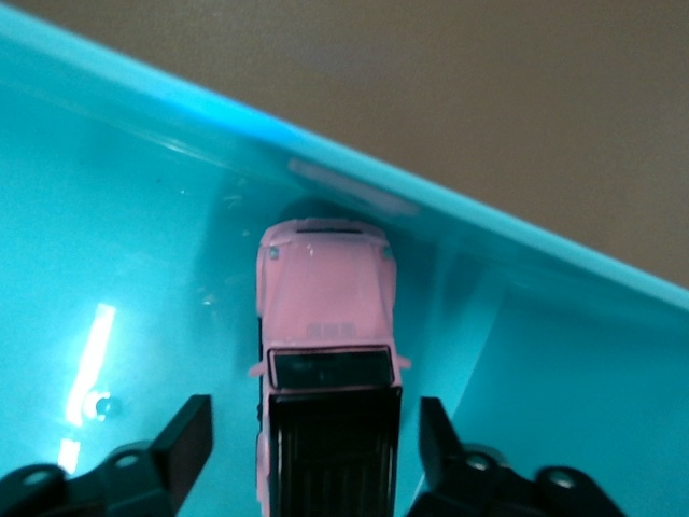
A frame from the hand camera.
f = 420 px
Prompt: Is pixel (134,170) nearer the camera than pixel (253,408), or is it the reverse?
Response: pixel (134,170)

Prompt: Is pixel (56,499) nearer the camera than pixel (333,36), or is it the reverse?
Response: pixel (56,499)

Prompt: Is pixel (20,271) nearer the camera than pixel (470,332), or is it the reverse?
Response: pixel (20,271)

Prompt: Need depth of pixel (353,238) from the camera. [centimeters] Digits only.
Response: 14.5

